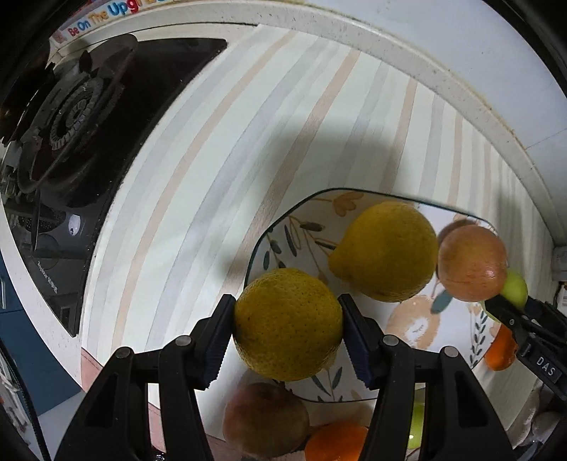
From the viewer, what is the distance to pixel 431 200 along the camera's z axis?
0.175 meters

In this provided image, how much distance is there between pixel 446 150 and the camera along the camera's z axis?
181 mm

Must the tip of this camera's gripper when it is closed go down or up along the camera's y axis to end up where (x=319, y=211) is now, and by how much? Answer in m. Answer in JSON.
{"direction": "up", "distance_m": 0.055}

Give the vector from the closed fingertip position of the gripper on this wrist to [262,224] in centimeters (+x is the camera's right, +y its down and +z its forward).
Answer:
(-1.7, -4.7, 3.6)

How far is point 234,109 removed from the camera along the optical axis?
173mm

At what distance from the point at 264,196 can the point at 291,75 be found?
0.141 m

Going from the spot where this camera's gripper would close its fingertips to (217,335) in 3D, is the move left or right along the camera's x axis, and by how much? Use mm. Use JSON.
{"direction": "left", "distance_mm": 28}

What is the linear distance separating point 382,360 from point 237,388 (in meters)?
0.144

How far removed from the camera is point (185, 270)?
16.1cm

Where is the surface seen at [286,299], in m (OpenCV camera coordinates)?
(0.000, 0.024, 0.090)

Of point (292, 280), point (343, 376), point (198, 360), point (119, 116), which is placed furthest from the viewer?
point (119, 116)

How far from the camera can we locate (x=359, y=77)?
18.3cm

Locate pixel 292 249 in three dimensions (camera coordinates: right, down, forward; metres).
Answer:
(0.005, 0.006, 0.150)

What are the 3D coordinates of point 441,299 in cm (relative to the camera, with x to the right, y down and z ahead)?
(14.6, 5.5, 16.0)

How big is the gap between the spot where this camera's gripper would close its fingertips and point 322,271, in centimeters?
4.0

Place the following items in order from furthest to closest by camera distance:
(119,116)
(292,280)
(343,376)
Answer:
(119,116), (343,376), (292,280)

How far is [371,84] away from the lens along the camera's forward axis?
0.600 ft

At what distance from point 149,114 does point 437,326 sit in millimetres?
359

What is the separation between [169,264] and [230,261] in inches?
2.11

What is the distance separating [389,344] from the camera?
0.232 feet

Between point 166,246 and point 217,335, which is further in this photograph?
point 166,246

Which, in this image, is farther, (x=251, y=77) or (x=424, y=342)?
(x=251, y=77)

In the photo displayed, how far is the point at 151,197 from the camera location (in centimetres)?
16.4

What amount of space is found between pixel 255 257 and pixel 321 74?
20.3 centimetres

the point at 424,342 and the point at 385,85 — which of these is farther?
the point at 385,85

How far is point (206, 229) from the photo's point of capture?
16.4cm

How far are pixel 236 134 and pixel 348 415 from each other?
0.931 ft
